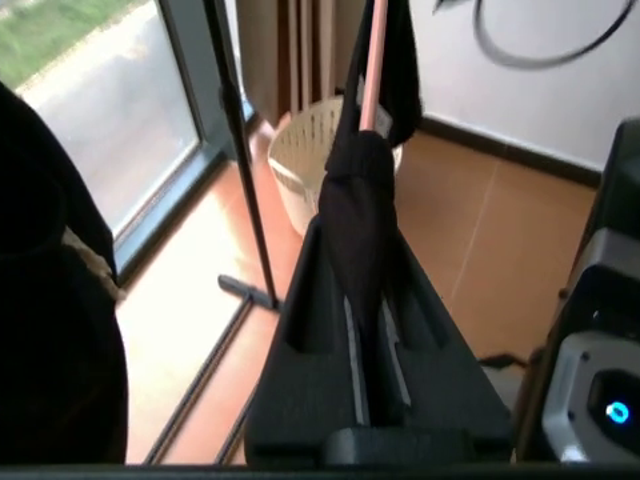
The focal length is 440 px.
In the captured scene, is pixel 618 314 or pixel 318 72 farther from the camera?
pixel 318 72

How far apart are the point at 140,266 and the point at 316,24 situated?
93.3 centimetres

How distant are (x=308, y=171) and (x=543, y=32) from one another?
798mm

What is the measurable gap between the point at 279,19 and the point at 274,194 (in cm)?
58.6

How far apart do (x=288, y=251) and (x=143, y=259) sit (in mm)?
478

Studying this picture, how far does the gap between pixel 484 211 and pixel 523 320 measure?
0.408 m

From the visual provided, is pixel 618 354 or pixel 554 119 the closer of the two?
pixel 618 354

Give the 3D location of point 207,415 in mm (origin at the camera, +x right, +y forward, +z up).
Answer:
(-308, 1182, -478)

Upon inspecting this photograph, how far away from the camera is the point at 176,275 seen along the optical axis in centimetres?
140.5

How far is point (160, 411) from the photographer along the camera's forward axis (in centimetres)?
117.8

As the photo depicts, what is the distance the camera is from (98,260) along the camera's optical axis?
440mm

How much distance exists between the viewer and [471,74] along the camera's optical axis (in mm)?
1427

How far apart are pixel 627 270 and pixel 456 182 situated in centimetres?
118.7

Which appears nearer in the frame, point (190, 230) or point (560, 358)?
point (560, 358)

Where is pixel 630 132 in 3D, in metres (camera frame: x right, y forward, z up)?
(0.400, 0.556, 0.139)

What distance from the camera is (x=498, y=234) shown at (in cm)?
148.7

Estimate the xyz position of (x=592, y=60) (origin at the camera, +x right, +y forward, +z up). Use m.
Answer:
(0.801, 1.266, 0.528)

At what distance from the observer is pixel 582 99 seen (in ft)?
4.508

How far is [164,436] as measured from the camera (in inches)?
44.75

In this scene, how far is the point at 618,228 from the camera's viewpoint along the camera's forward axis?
0.479m

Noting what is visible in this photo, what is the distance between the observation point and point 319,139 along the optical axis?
1382 millimetres
